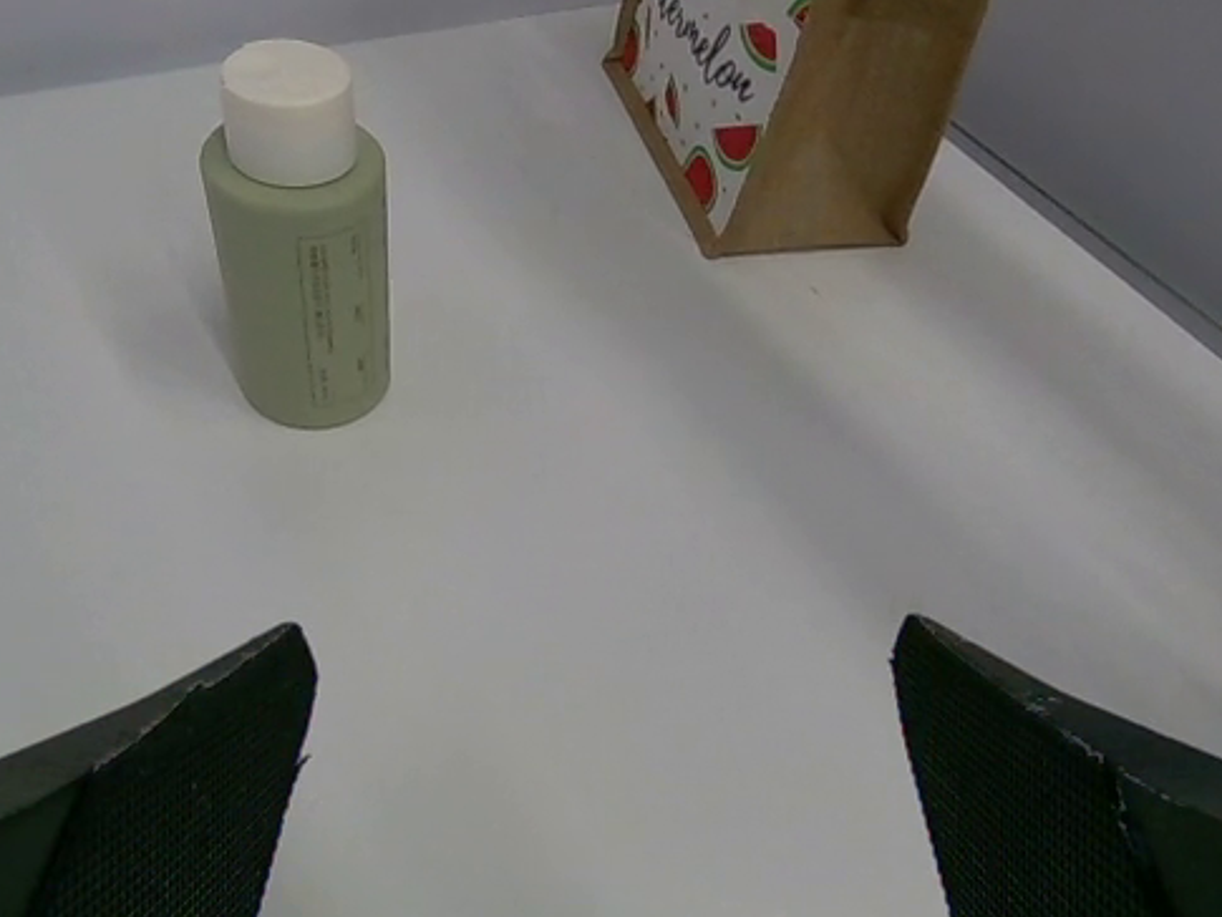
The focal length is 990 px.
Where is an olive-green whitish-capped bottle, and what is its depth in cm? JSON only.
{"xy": [293, 175], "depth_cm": 34.4}
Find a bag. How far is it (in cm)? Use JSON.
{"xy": [787, 66], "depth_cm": 48.7}
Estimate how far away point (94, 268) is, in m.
0.48
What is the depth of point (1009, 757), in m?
0.11
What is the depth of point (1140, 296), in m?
0.62
